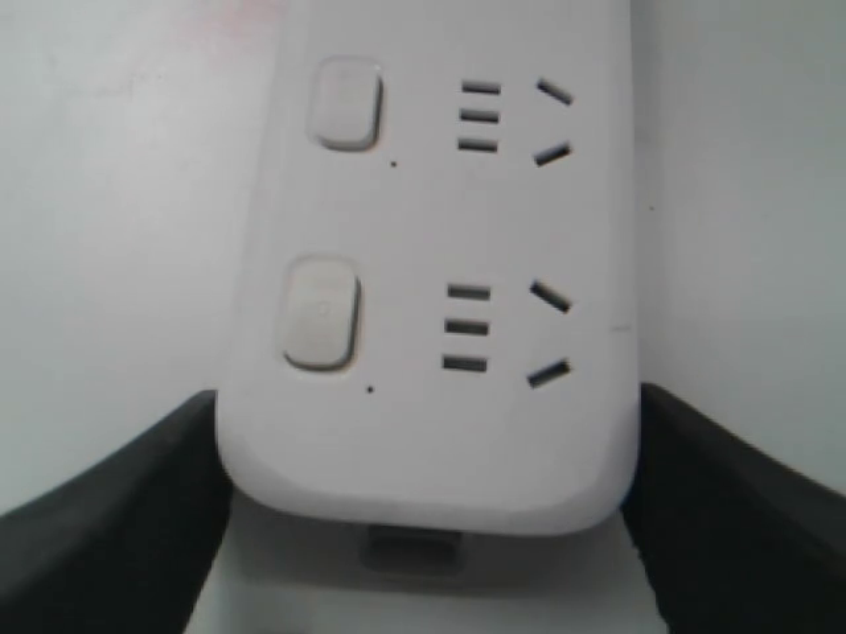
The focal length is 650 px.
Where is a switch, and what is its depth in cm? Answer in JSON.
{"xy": [348, 82], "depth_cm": 11.4}
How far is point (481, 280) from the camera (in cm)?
10.4
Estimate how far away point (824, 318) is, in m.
0.144
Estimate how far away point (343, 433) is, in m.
0.096
